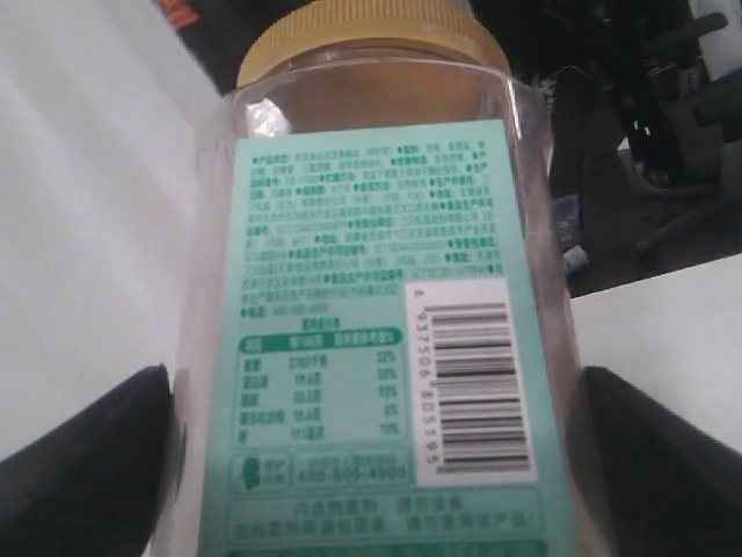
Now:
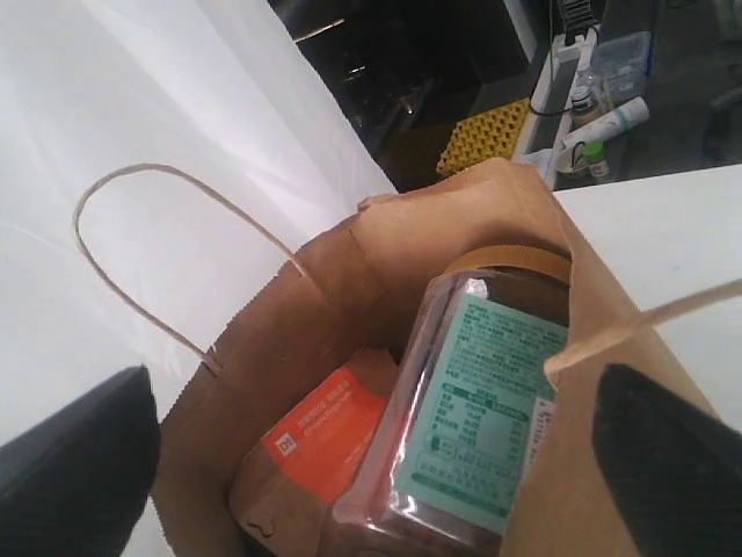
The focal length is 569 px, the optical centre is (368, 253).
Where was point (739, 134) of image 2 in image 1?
[663, 270]
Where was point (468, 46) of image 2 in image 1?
hidden
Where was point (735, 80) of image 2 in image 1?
[653, 228]
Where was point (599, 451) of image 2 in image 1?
on the gripper
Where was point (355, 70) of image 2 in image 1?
hidden
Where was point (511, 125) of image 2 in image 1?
hidden
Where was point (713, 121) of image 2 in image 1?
[641, 261]
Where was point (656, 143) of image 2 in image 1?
[599, 282]
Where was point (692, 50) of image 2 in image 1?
[615, 206]
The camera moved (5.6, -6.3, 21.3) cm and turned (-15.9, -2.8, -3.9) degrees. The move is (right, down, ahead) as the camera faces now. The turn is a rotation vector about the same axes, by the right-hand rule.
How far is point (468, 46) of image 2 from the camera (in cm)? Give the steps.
In image 1: hidden, so can't triangulate
Estimated depth ≈ 236.1 cm
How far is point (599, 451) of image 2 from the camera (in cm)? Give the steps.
In image 1: it moves with the camera, so can't triangulate
Estimated depth ≈ 11.7 cm
